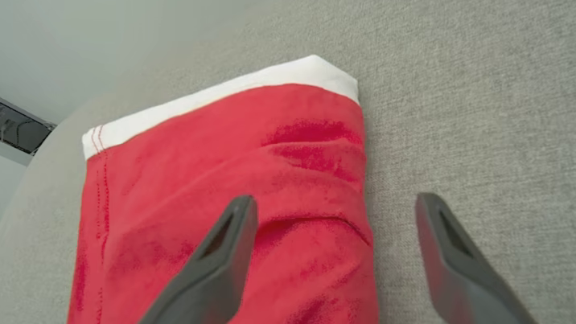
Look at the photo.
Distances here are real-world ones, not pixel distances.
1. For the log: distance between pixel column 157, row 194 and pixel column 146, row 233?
20 millimetres
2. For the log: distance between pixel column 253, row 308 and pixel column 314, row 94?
98 millimetres
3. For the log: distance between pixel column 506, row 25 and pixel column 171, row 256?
185 millimetres
